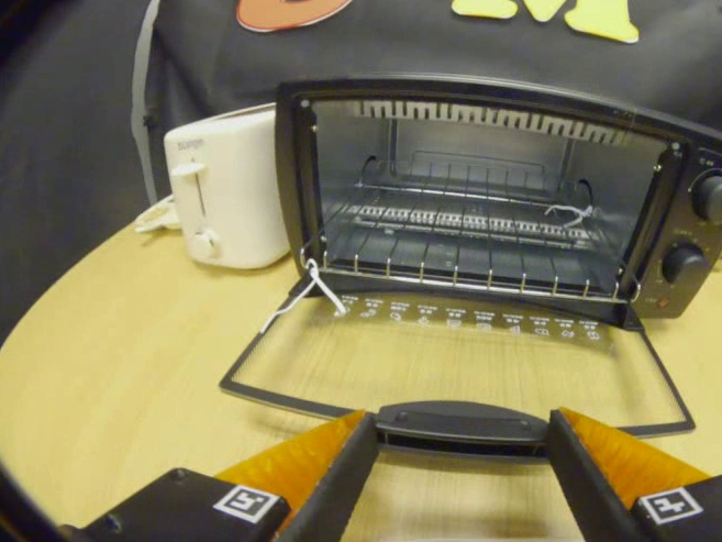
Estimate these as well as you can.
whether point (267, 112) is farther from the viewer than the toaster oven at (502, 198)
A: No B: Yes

A

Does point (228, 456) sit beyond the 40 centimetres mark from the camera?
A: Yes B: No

B

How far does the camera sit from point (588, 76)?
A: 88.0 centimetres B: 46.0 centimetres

B

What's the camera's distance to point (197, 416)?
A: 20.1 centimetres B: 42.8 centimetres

A

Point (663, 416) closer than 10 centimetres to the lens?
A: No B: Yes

A

